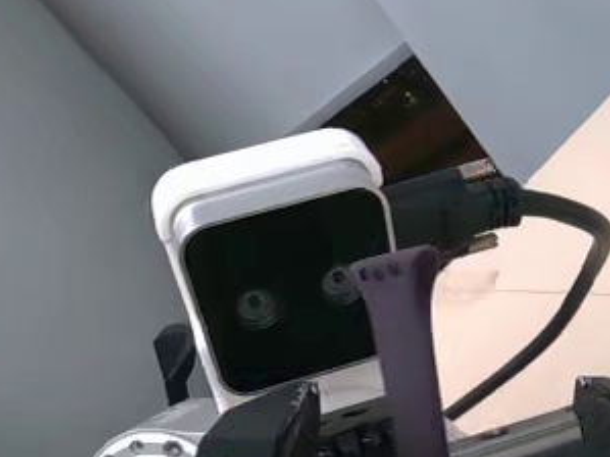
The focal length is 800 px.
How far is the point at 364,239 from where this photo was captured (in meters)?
0.161

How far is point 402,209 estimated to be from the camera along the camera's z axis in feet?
0.550

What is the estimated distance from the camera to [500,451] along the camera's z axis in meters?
0.154

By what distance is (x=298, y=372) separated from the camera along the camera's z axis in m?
0.168

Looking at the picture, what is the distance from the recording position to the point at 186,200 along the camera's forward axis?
0.525ft

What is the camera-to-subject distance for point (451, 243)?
0.169 m

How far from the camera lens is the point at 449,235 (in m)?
0.168

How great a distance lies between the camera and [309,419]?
8.8cm

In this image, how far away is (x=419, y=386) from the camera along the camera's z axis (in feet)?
0.350
